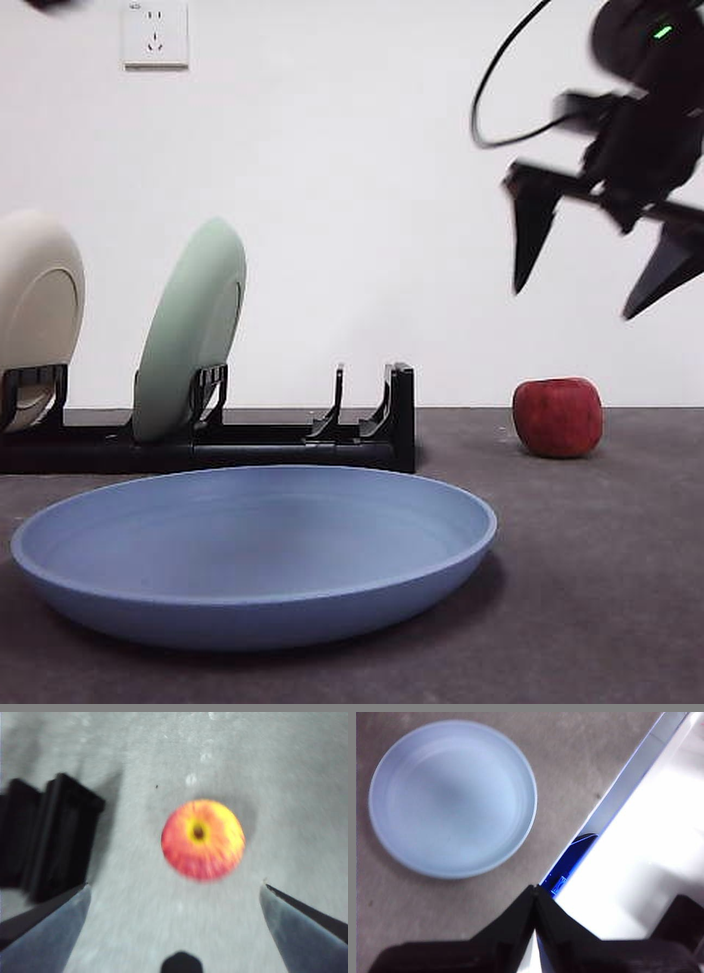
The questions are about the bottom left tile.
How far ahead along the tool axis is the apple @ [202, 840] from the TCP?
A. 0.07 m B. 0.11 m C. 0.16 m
A. 0.07 m
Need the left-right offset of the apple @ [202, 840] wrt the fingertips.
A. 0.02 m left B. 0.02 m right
B. 0.02 m right
